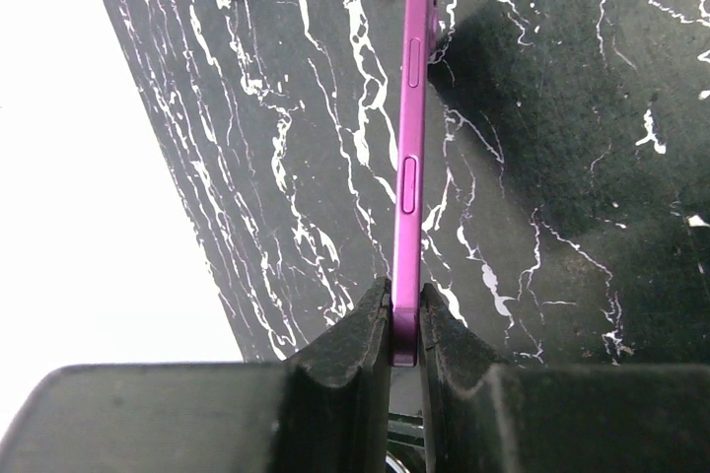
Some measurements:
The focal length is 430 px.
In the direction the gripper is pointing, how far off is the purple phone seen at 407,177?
approximately 10mm
